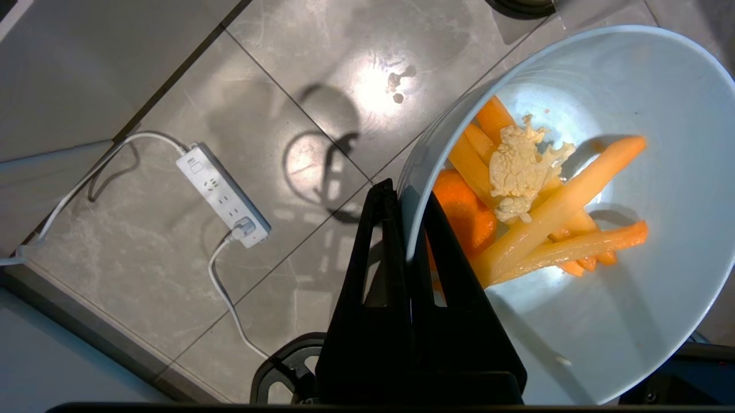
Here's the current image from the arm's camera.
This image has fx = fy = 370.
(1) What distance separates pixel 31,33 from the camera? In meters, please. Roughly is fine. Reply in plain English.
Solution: The depth of pixel 31,33 is 0.28 meters.
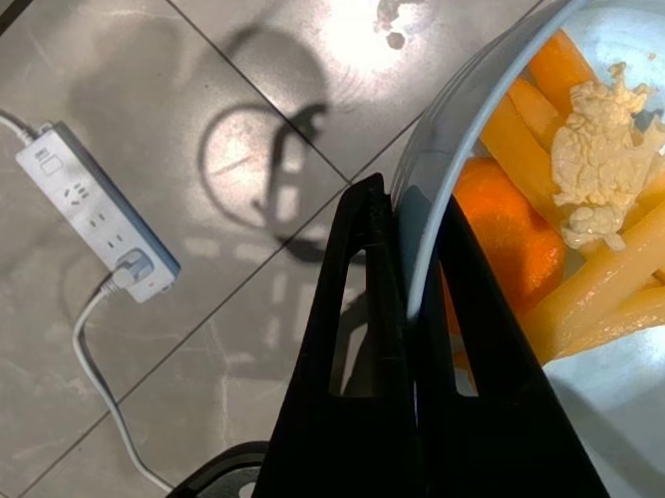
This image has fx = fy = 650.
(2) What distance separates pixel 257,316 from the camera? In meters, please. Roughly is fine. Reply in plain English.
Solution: The depth of pixel 257,316 is 0.79 meters.
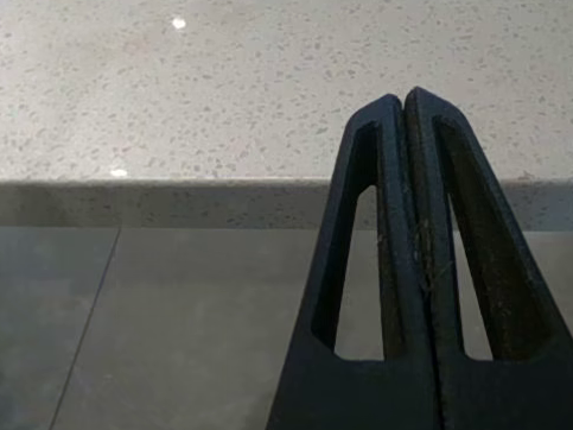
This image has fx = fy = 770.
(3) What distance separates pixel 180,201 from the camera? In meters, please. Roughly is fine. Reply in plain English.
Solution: The depth of pixel 180,201 is 0.36 meters.
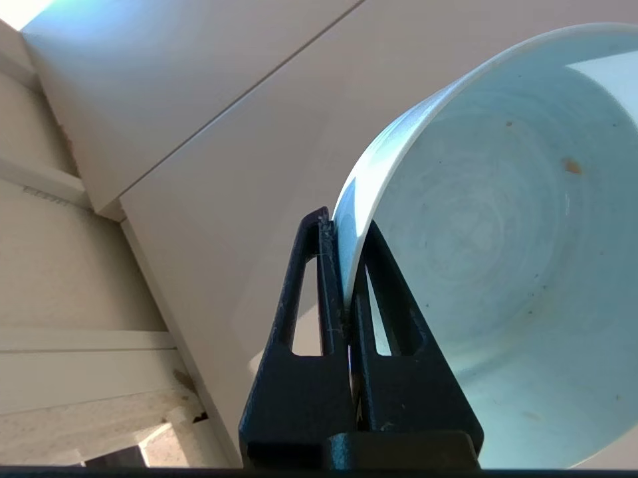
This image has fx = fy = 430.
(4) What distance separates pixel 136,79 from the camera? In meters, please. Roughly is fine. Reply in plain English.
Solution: The depth of pixel 136,79 is 0.52 meters.
